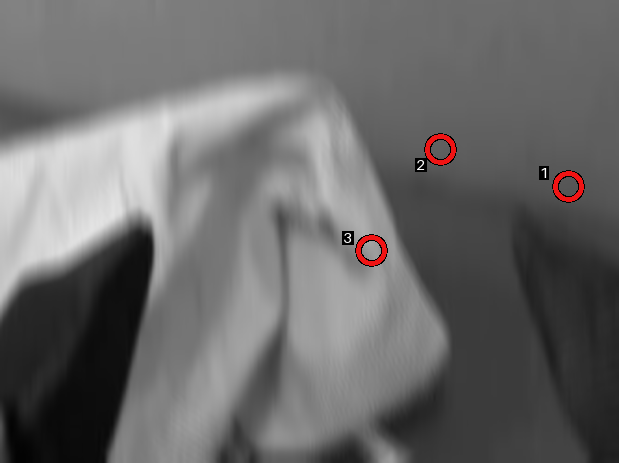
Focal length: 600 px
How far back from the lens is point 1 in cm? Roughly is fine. 45
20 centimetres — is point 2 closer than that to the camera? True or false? False
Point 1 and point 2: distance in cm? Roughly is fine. 9
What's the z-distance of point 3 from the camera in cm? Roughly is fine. 29
